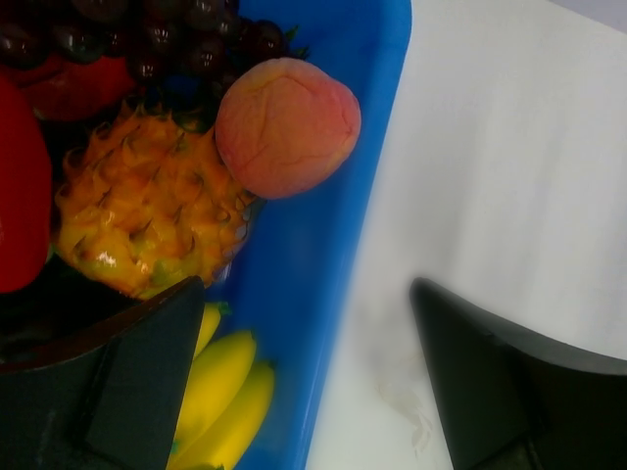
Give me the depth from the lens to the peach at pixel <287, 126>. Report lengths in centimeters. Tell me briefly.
Estimated at 16.9 cm.

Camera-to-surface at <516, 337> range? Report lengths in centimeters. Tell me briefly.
Roughly 8.8 cm.

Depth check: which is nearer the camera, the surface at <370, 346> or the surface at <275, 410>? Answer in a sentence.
The surface at <275, 410> is the nearer one.

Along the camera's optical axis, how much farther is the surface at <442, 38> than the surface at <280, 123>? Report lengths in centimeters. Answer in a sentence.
I'd say 16.7 cm.

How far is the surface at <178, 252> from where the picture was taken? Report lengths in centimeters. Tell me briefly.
18.4 cm.

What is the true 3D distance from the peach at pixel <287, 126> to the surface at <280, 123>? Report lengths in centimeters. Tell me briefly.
Somewhere around 0.3 cm.

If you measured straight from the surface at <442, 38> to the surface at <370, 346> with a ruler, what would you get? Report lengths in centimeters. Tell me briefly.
Roughly 28.9 cm in a straight line.

